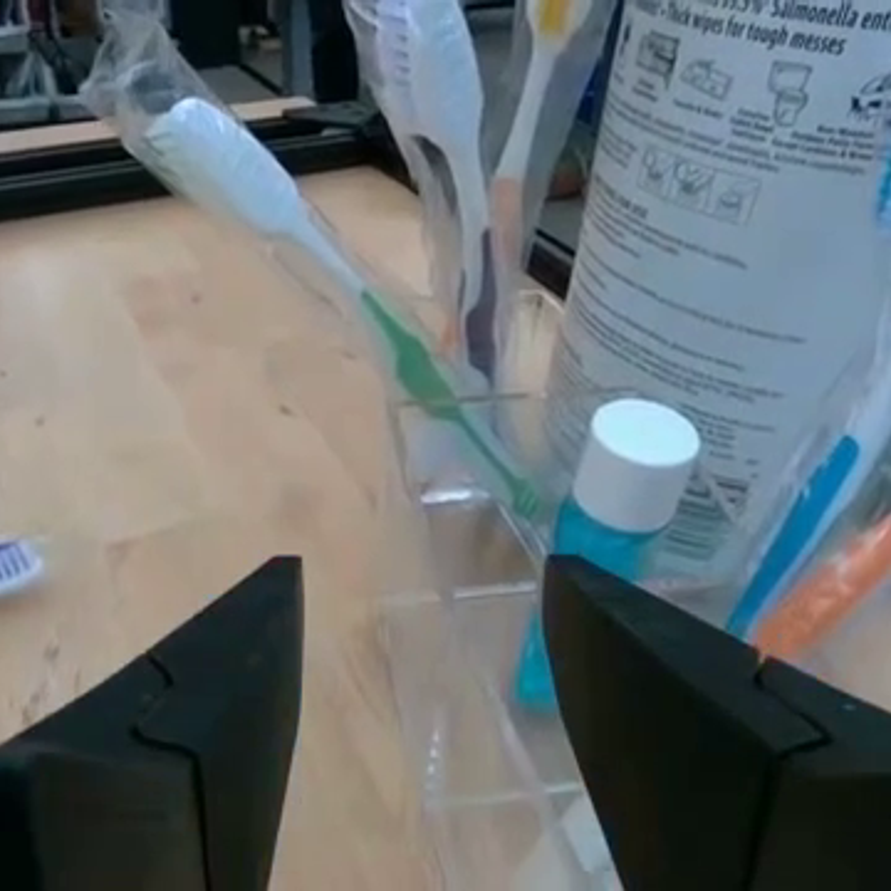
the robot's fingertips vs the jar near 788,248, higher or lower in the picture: lower
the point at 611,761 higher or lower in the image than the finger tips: lower
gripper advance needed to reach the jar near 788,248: 9 centimetres
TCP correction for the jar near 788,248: 9 centimetres right, 3 centimetres up
